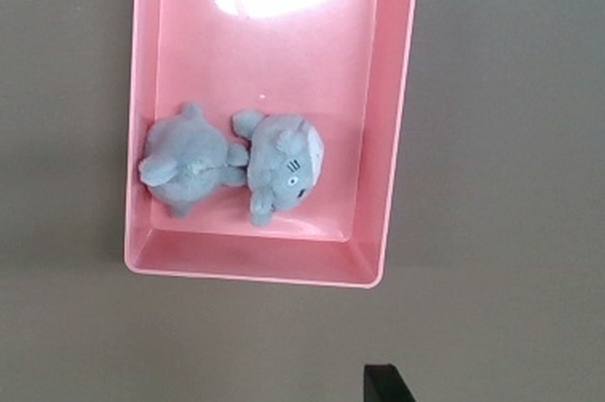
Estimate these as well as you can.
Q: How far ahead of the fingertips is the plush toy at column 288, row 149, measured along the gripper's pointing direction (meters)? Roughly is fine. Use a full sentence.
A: The axial distance from the jaws to the plush toy at column 288, row 149 is 0.42 meters.
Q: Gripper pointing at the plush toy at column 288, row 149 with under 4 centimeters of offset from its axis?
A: No.
